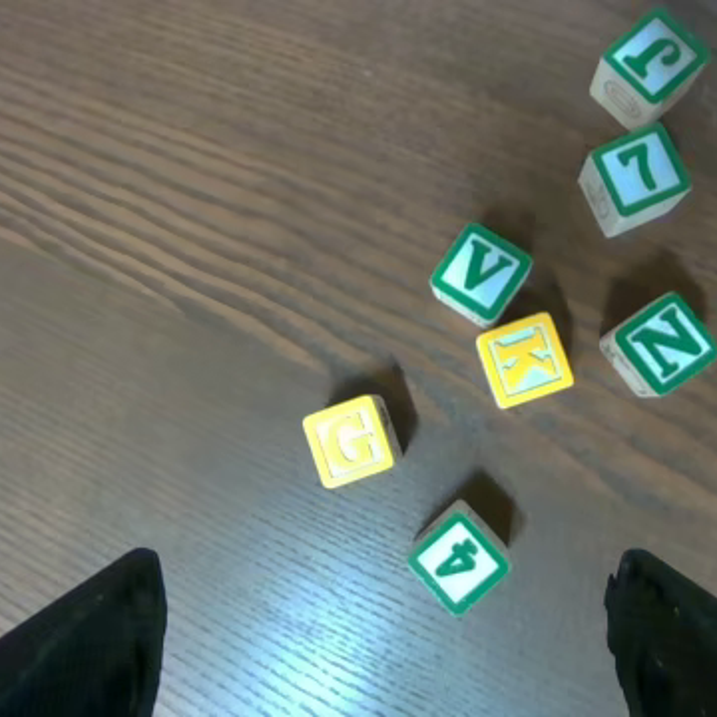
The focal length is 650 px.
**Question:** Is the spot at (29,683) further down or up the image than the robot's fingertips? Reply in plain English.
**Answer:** The spot at (29,683) is further down in the image.

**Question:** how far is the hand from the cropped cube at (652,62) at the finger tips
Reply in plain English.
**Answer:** Estimated at 23.9 cm.

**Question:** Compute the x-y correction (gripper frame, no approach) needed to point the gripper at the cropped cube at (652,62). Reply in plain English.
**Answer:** It's 10.6 cm right and 6.6 cm up in the gripper's frame.

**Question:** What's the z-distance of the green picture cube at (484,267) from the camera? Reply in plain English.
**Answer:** It's about 25.3 cm away.

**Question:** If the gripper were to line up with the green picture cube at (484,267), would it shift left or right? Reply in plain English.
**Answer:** Right!

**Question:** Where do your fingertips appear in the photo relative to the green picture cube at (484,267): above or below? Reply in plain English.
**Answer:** In the photo, the fingertips are below the green picture cube at (484,267).

